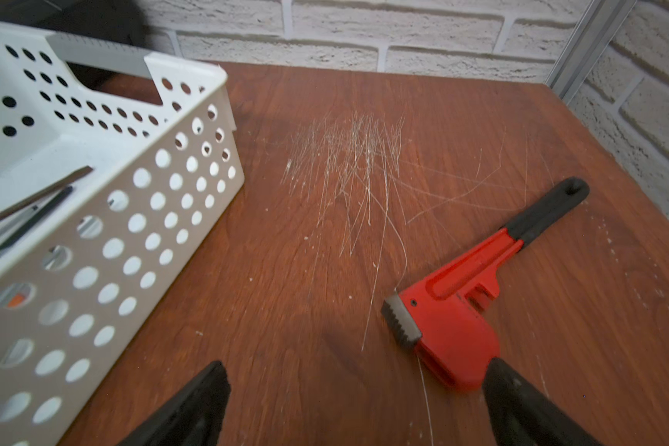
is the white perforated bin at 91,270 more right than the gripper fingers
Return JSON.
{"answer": false}
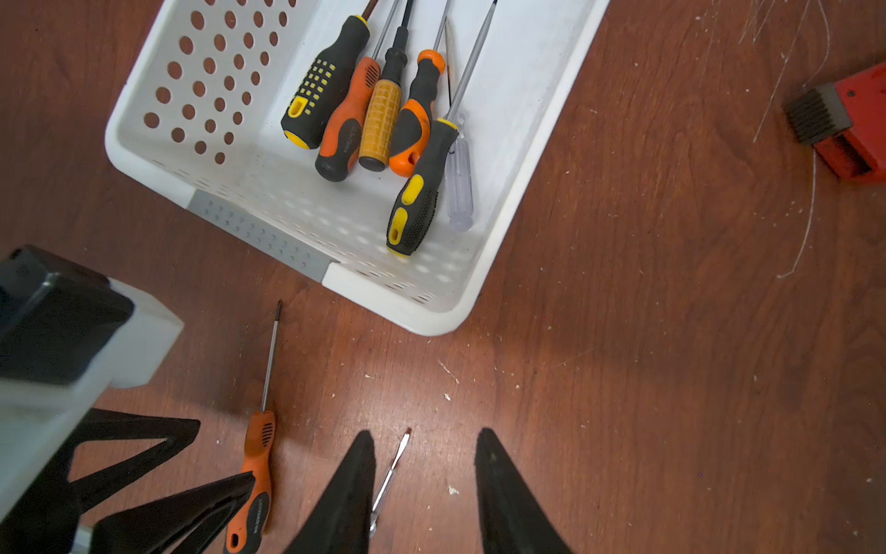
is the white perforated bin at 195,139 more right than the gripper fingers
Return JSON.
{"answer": false}
